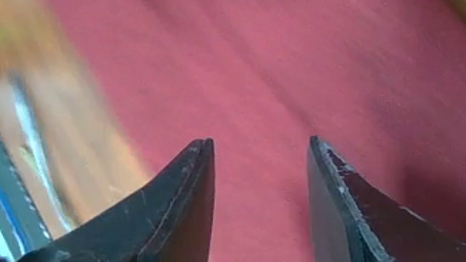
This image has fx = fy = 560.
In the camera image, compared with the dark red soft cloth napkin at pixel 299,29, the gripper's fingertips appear lower.
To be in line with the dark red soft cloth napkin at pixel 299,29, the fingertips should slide 1.3 centimeters right.
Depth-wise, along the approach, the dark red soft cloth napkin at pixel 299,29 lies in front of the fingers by 4.9 centimeters.
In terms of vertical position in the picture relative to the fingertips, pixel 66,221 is further down.
